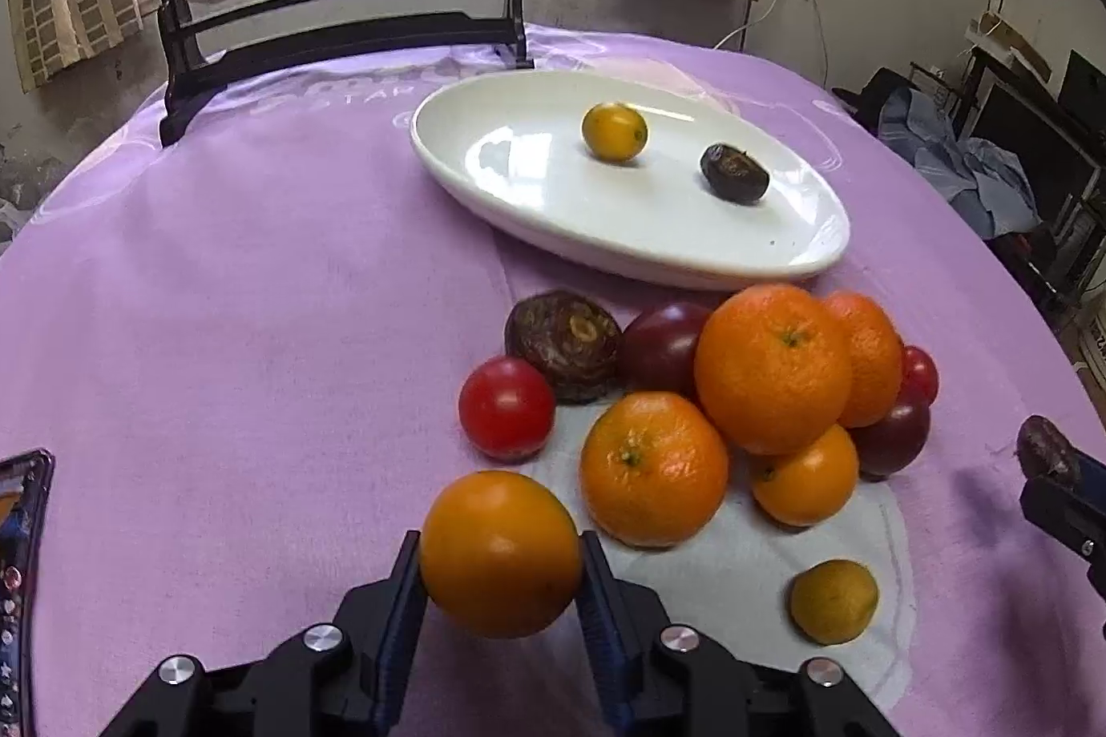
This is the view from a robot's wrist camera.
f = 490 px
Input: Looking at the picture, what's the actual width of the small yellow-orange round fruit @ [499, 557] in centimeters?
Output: 3 centimetres
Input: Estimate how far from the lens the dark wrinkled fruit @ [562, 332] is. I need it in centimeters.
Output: 16 centimetres
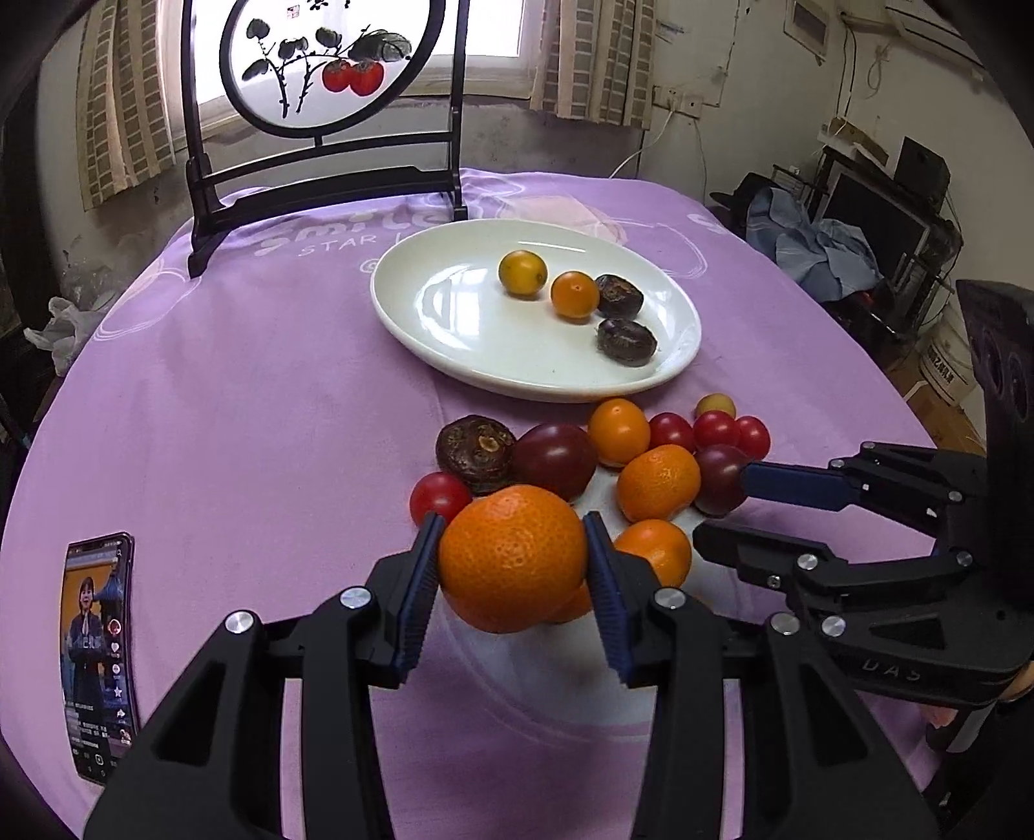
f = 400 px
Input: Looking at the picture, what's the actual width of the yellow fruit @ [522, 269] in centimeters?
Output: 4 centimetres
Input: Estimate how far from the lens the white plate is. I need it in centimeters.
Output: 30 centimetres
